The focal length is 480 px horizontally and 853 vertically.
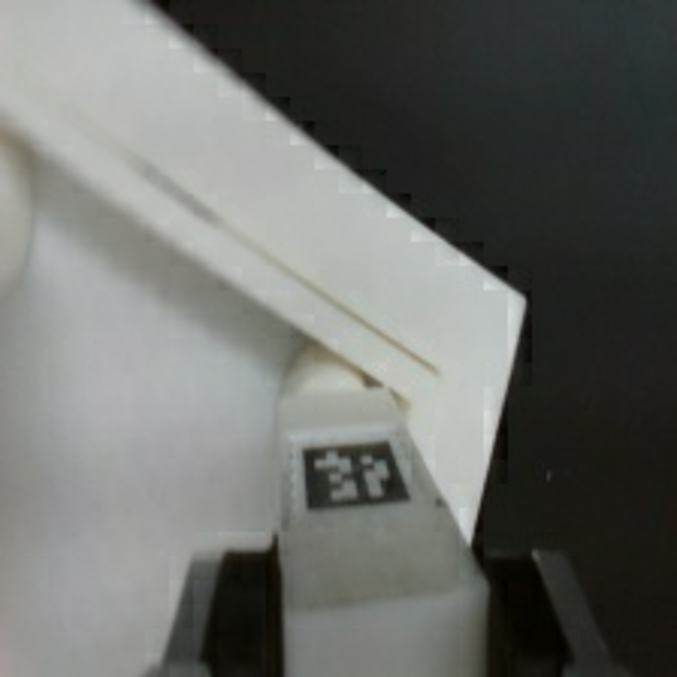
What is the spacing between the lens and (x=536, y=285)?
0.169 meters

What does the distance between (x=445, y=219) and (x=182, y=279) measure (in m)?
0.088

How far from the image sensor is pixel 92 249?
149mm

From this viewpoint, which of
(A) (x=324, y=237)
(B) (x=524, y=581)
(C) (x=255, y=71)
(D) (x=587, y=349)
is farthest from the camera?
(D) (x=587, y=349)

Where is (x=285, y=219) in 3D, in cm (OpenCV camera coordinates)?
(-1.6, -1.7, 12.8)

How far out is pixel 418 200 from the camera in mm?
161

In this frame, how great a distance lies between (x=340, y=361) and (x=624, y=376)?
11.0 centimetres

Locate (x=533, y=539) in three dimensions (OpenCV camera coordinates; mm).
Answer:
(71, 43, 178)

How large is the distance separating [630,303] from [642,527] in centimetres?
5.0

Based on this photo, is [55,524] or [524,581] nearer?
[524,581]

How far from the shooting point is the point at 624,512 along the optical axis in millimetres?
181

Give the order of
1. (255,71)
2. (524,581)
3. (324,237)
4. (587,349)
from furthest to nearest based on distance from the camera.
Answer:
(587,349), (255,71), (324,237), (524,581)

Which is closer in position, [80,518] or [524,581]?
[524,581]

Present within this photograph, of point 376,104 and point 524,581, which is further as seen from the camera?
point 376,104

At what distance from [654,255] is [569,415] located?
4.4cm

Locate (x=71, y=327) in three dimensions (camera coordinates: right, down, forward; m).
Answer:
(-0.085, -0.001, 0.150)

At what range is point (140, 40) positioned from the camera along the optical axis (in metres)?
0.119

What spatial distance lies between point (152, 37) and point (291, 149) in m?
0.037

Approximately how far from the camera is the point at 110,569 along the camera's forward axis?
6.26 inches

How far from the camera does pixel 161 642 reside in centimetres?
16.3

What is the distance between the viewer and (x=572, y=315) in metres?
0.171

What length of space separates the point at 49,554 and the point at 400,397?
0.387ft

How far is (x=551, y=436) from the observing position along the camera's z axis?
175mm
